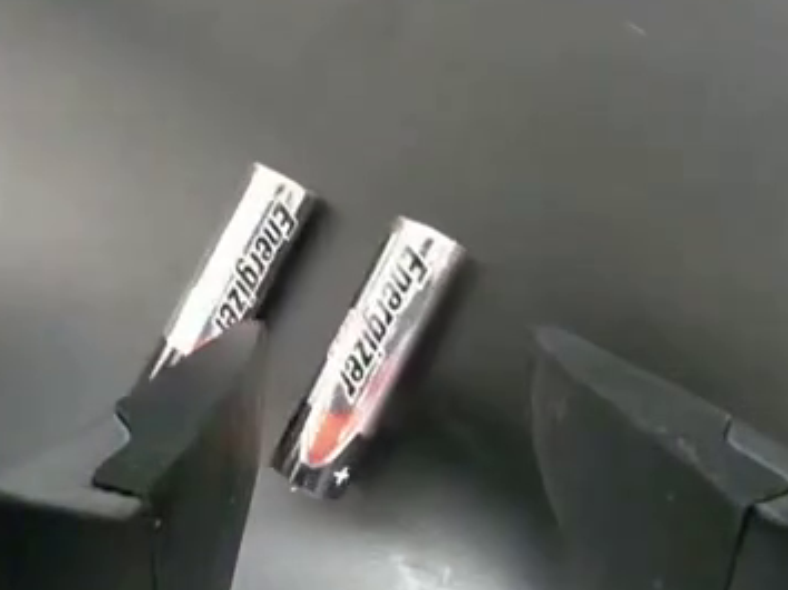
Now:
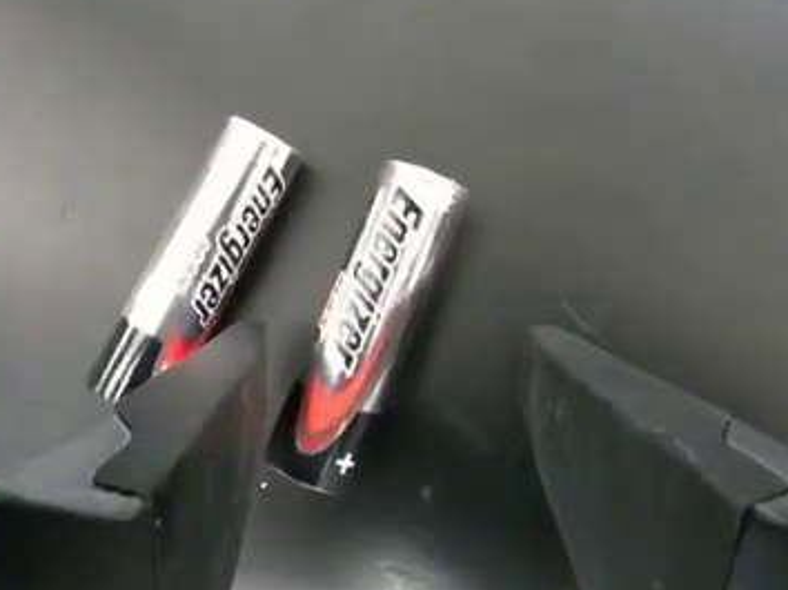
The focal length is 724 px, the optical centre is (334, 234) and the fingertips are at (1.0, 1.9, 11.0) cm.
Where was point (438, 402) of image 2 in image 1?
[436, 420]
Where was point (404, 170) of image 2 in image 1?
[411, 227]
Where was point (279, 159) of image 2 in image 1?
[295, 199]
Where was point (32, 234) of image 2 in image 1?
[87, 269]
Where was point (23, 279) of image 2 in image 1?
[75, 303]
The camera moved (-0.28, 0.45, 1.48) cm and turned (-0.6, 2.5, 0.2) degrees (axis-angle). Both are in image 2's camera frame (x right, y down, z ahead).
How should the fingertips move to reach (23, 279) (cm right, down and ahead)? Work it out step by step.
In image 1: (75, 303)
Lens distortion: small
With the camera's turn undone = (75, 303) rotated by (0.6, -2.5, -0.2) degrees = (39, 297)
Shift in y = 297 − 279 = 18 px
Pixels from centre = 297 − 234 = 63 px
Depth = (focal length × move down − pixels from centre × move ahead) ÷ shift = (724 × 0.45 − 63 × 1.48) ÷ 18 = (325.8 − 93.24) ÷ 18 = 232.56 ÷ 18 = 12.9 cm
Right of the camera = (x − centre x) × depth ÷ focal length = (23 − 334) × 12.9 ÷ 724 = -5.5 cm
Down from the camera = (y − centre y) × depth ÷ focal length = (279 − 234) × 12.9 ÷ 724 = 0.8 cm
From the fingertips = (right, down, depth) − fingertips = (-5.5, 0.8, 12.9) − (1.0, 1.9, 11.0) = (-6.5, -1.1, 1.9) cm
Between the fingers? no
